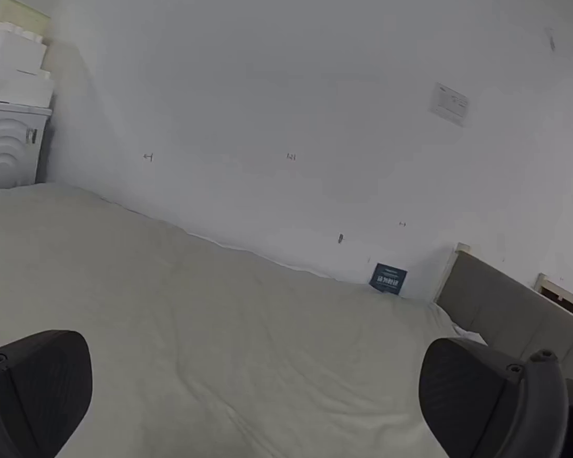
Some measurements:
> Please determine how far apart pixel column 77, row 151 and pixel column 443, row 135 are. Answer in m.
Roughly 1.86 metres
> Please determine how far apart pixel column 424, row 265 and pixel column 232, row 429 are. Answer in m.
Roughly 1.28 metres
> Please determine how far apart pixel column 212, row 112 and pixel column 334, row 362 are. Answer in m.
Roughly 1.10 metres
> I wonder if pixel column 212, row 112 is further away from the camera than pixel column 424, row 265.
No
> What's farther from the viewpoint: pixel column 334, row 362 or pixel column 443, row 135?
Pixel column 443, row 135
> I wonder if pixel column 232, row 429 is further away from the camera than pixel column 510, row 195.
No
